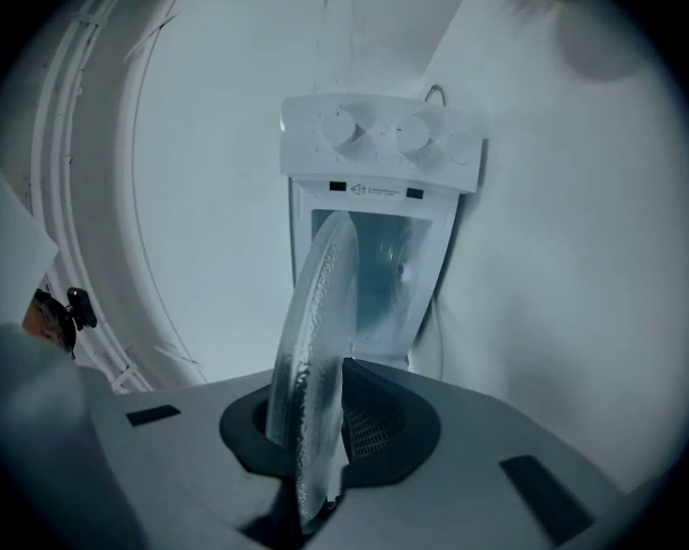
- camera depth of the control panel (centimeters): 14.8
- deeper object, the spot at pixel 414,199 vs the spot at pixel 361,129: spot at pixel 414,199
